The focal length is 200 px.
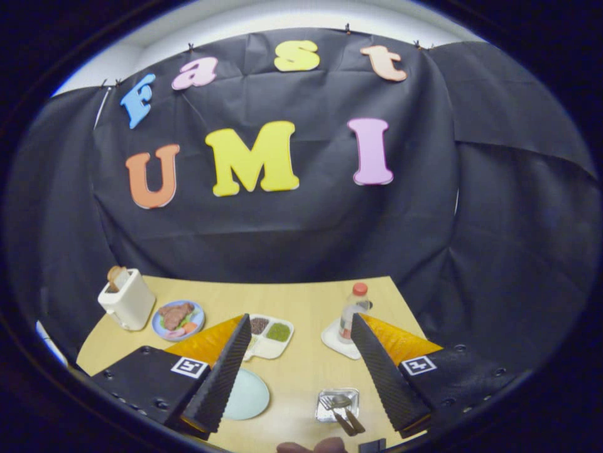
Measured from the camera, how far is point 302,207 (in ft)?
2.54

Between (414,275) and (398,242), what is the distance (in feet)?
0.78

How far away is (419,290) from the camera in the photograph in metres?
0.87

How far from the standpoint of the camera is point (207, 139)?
0.67 metres

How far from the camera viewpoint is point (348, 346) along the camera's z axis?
42.2 cm

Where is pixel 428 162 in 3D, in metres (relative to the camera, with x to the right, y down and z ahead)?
(0.518, -0.306, 0.668)

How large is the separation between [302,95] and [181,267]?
39.80 inches

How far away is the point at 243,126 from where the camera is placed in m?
0.66

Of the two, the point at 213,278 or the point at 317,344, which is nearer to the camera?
the point at 317,344

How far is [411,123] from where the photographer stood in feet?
2.07

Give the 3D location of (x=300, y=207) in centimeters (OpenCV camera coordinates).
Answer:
(-0.4, -8.1, 77.5)

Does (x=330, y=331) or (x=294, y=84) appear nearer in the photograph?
(x=330, y=331)

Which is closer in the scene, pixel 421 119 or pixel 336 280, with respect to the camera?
pixel 421 119

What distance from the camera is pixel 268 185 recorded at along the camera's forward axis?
74.6cm

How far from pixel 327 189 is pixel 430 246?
55.5 cm

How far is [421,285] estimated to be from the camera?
2.828 feet

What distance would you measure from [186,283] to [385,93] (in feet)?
4.01

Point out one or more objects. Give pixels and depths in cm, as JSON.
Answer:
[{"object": "table", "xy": [300, 352], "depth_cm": 42.2}]
